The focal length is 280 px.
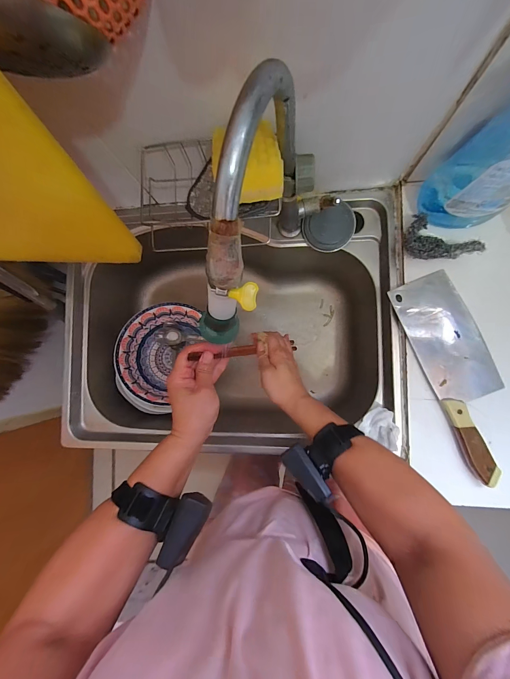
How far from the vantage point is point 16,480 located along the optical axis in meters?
0.847

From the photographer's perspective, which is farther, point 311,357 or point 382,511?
point 311,357

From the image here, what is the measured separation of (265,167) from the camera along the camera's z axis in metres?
0.263

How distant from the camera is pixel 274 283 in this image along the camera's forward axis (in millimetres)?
654

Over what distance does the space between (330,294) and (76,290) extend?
20.02 inches

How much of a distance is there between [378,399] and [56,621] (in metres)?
0.450

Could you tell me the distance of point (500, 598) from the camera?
203mm

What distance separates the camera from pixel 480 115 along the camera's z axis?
304mm

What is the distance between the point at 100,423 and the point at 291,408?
0.370 metres

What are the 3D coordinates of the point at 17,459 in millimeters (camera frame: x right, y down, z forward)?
(-711, 360, 848)

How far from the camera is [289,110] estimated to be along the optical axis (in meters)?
0.241

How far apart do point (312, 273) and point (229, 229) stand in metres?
0.471

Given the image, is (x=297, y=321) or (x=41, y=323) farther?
(x=41, y=323)

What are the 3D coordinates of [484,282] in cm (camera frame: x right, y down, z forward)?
(59.3, -14.7, 73.1)

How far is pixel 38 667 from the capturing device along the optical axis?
0.698 feet

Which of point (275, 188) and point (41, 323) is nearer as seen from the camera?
point (275, 188)

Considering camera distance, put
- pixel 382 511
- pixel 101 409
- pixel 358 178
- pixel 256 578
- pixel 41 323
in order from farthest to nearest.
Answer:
1. pixel 41 323
2. pixel 101 409
3. pixel 358 178
4. pixel 382 511
5. pixel 256 578

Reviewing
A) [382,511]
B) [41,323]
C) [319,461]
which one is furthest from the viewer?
[41,323]

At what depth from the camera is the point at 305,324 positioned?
65.0 centimetres

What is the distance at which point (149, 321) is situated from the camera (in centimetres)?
59.0

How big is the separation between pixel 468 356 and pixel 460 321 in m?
0.052

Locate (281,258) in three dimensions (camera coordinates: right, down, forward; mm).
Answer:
(61, -184, 638)

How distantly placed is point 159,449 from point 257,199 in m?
0.290
